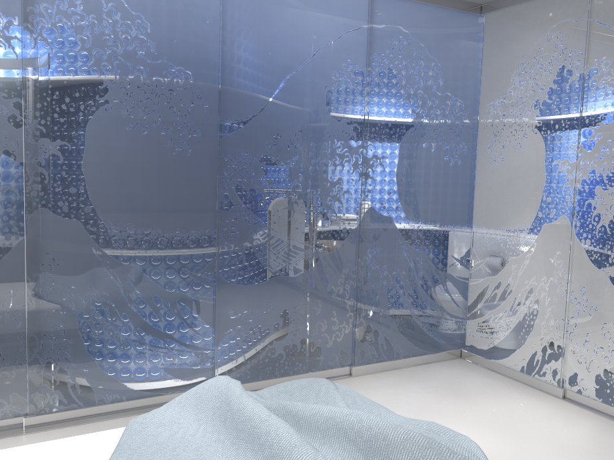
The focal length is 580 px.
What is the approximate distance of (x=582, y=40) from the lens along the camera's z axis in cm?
369

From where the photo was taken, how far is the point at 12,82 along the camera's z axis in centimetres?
299

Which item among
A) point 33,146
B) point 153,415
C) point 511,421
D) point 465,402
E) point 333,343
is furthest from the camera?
point 333,343

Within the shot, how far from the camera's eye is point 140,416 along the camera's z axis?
2351 millimetres

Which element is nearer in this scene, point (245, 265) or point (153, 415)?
point (153, 415)

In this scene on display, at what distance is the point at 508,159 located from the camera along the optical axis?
4.23 m

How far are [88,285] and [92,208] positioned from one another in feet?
1.42

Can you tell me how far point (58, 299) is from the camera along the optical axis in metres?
3.19

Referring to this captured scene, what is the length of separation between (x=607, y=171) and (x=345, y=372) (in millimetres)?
2171

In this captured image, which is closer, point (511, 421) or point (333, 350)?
point (511, 421)

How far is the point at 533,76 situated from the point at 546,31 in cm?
30

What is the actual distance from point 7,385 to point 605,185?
367 cm

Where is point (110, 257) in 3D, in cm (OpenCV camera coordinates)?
(-112, 15, 330)

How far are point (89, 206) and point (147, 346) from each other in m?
0.90

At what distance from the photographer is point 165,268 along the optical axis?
3469 millimetres

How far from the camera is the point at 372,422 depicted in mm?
2066

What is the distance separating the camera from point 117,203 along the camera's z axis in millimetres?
3290

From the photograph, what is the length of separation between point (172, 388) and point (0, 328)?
104 cm

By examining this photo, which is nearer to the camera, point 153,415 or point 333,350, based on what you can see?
point 153,415

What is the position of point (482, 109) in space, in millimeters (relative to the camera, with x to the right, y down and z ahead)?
(1333, -915, 4429)

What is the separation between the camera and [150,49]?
130 inches

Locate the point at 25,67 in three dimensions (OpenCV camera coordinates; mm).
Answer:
(-1457, -843, 2991)

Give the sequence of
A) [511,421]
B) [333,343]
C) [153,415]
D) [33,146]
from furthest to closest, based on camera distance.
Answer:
1. [333,343]
2. [511,421]
3. [33,146]
4. [153,415]
